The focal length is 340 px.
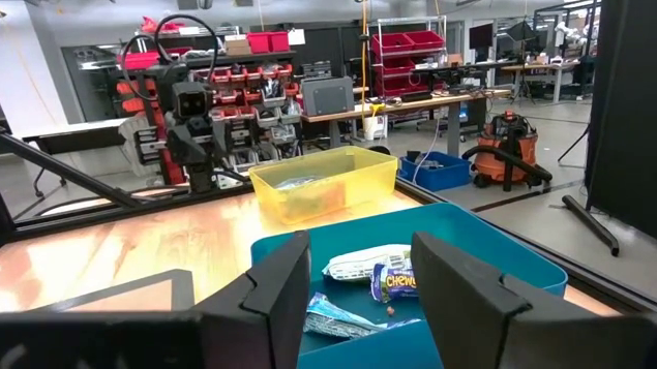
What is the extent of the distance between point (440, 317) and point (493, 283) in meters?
0.022

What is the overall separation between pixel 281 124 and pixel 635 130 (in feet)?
6.863

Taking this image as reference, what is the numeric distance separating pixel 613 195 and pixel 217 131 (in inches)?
96.50

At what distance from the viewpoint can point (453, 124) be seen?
3.068 m

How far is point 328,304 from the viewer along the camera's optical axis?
34.2cm

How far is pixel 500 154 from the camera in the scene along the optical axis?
104.48 inches

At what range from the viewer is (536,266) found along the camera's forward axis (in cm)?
30.8

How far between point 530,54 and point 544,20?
53.4cm

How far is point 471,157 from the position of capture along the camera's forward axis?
3.097 meters

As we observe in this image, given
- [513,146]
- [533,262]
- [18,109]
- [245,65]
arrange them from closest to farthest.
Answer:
1. [533,262]
2. [245,65]
3. [513,146]
4. [18,109]

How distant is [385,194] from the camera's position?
0.666 meters

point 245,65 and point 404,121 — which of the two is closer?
point 245,65

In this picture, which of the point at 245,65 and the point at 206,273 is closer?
the point at 206,273

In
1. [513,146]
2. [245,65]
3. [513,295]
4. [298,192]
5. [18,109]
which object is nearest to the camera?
[513,295]

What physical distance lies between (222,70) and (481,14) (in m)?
4.020

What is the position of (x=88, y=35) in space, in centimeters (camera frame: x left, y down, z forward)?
(301.8, -187.2, 418.4)

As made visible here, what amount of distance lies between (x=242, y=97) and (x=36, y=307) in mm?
1996

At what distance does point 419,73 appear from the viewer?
3.233 m

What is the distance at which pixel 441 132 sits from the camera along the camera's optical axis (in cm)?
399.4

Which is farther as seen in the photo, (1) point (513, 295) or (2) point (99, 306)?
(2) point (99, 306)

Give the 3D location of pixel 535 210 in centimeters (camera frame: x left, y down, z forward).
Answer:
(-146.2, 18.3, 235.1)

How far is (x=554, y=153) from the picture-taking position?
10.782ft

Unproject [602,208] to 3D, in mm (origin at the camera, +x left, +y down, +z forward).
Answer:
(-1771, 154, 2141)
